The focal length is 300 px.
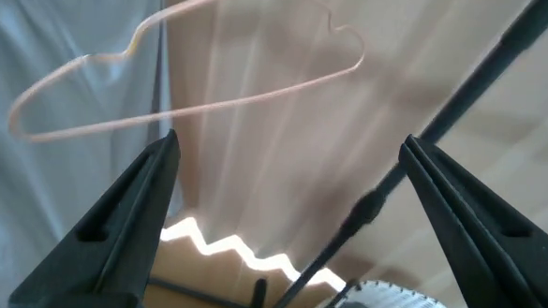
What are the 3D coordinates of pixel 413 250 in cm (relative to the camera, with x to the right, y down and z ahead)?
(39.8, 27.4, 86.8)

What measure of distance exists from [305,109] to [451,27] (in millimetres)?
310

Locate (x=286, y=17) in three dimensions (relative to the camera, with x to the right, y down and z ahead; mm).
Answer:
(23, -245, 551)

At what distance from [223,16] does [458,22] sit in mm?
409

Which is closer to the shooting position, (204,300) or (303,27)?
(303,27)

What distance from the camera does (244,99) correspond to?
694 mm

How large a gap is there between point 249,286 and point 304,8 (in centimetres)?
88.8

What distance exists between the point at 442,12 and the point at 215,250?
0.953m

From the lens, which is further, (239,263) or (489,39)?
(239,263)

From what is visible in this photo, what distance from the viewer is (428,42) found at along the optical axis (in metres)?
0.555

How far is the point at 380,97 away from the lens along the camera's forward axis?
65.3 centimetres

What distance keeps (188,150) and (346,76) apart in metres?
0.468

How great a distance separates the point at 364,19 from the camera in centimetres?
54.0

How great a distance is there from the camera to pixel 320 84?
2.122 ft

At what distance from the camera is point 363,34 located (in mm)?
558

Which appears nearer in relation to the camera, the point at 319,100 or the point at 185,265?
the point at 319,100

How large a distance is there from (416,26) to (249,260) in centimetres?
89.4

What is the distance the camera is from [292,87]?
2.158 feet

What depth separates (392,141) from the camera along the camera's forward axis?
2.383ft

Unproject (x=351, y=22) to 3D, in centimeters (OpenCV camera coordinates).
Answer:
(13.8, -23.3, 54.6)

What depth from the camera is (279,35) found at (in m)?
0.576
